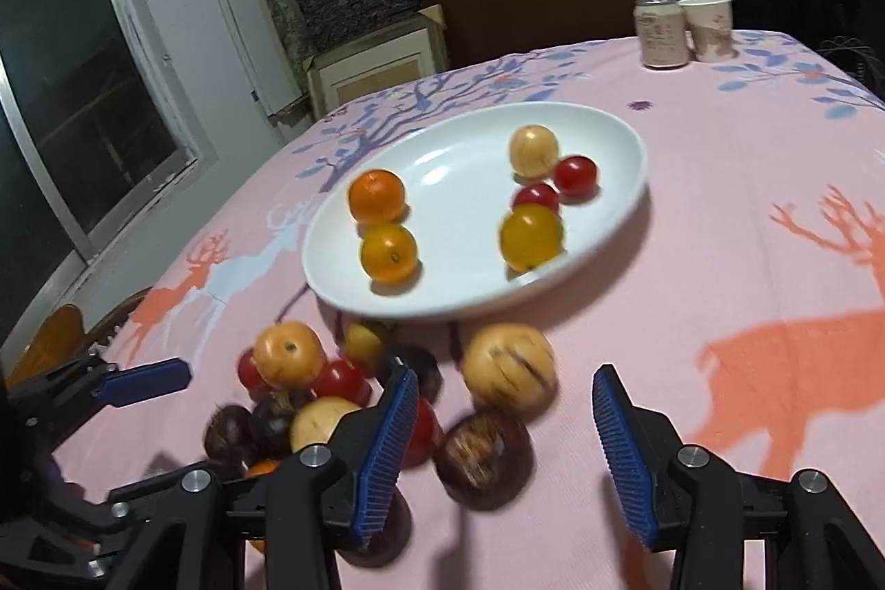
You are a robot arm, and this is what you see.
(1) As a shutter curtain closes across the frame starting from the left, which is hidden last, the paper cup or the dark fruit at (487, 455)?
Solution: The paper cup
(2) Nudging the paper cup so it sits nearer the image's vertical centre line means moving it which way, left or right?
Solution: Left
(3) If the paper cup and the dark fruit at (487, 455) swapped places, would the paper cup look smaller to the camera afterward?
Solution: No
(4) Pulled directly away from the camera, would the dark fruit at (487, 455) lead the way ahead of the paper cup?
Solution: No
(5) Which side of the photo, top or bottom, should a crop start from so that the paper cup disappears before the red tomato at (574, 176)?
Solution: Top
